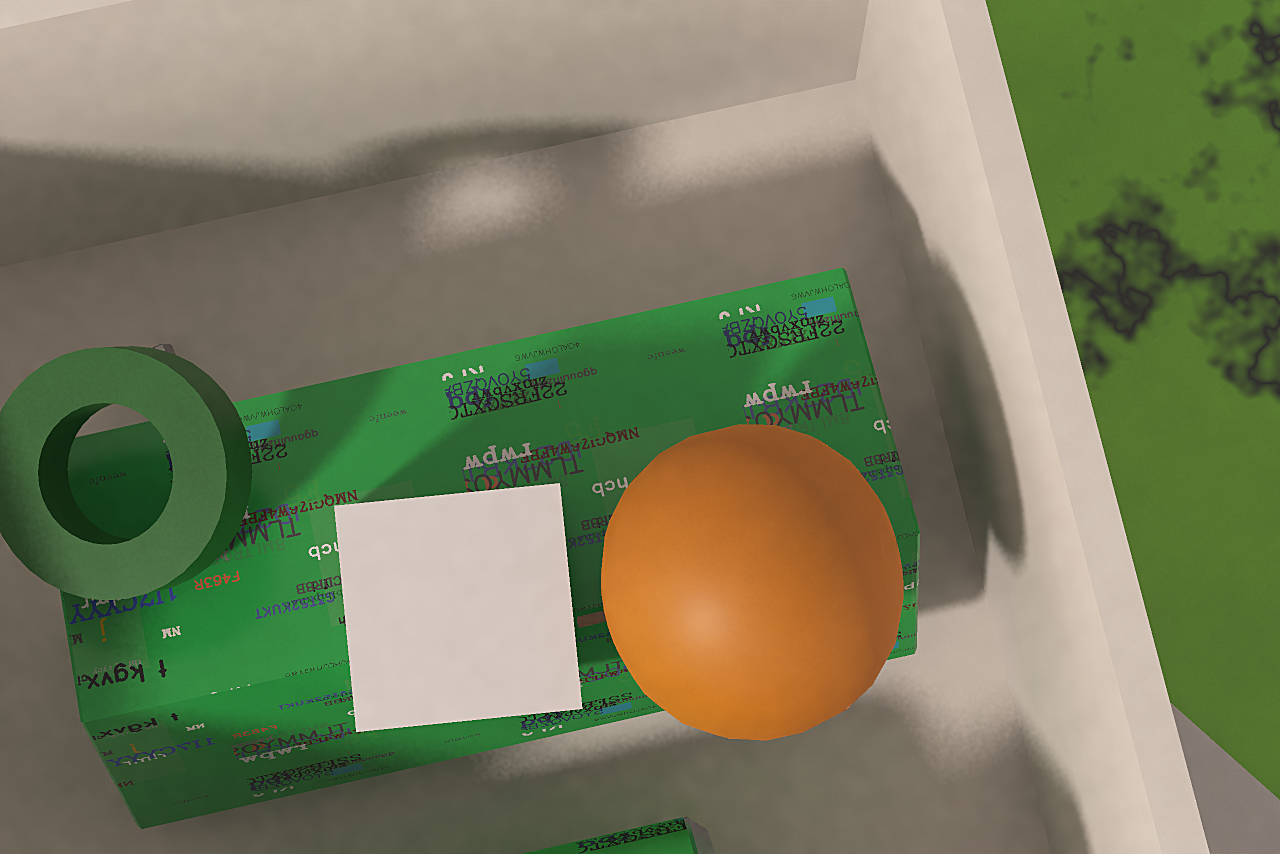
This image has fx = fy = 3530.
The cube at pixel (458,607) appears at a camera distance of seven hundred seventy millimetres.
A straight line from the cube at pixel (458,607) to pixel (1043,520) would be one hundred thirty millimetres long.
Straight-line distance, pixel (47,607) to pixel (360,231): one hundred twenty-six millimetres.
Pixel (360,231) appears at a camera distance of nine hundred twenty millimetres.
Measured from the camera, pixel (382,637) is seven hundred sixty-nine millimetres away.
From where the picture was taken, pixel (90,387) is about seven hundred ninety-five millimetres away.
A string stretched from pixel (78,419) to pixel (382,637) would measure ninety-five millimetres.
